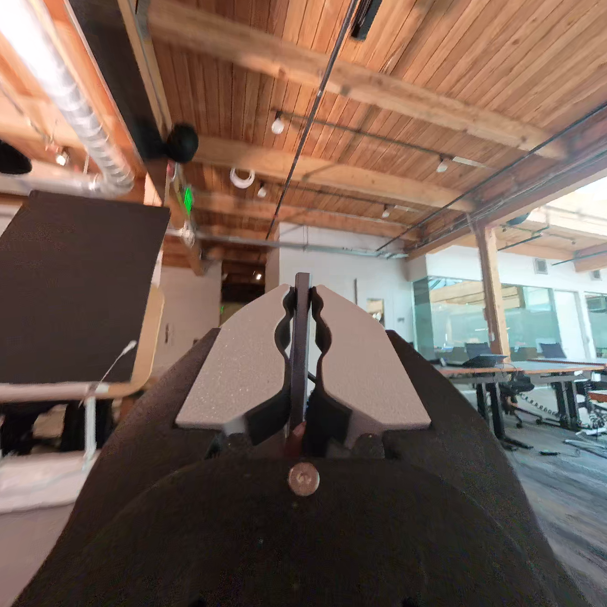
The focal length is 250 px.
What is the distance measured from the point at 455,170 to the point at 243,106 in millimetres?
2999

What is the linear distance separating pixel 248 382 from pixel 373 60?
10.379 feet

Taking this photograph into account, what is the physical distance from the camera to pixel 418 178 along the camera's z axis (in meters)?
3.850

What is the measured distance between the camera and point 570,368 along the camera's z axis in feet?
8.390

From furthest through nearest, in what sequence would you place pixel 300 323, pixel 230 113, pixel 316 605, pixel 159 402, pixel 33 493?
1. pixel 230 113
2. pixel 33 493
3. pixel 300 323
4. pixel 159 402
5. pixel 316 605

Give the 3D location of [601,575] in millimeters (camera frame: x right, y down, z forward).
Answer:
(1251, 1140, 1068)

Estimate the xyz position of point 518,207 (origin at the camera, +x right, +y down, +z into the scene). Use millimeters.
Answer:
(3092, -1381, 3665)

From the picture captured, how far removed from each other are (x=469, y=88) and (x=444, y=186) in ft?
5.409

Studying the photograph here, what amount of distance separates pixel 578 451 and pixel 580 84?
3.484 m

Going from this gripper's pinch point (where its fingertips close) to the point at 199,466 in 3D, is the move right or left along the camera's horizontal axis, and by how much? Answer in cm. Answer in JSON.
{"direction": "left", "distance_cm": 2.1}

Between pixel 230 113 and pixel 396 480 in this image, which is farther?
pixel 230 113

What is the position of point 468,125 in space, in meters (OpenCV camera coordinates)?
(1.694, -1.837, 2.622)

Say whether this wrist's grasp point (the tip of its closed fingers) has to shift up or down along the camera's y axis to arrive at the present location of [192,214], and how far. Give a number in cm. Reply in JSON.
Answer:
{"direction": "up", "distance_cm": 157.4}

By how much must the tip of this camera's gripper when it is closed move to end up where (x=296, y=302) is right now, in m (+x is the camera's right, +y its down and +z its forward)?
(-0.003, 0.007, -0.013)

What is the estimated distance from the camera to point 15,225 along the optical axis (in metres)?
0.528

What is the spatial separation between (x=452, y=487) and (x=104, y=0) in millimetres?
2366

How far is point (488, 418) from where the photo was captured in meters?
2.599

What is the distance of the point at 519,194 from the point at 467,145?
1202 millimetres

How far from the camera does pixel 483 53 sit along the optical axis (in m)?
2.220

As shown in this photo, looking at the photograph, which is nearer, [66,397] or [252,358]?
[252,358]

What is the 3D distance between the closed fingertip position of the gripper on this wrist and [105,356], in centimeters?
49.0

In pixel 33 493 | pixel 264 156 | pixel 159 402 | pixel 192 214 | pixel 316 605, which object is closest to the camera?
pixel 316 605

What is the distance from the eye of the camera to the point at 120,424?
0.208ft

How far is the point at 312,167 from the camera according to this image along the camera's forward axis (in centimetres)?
340.9

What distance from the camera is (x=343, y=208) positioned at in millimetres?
4700

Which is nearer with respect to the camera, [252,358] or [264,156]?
[252,358]

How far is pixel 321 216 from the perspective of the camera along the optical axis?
4.772 m
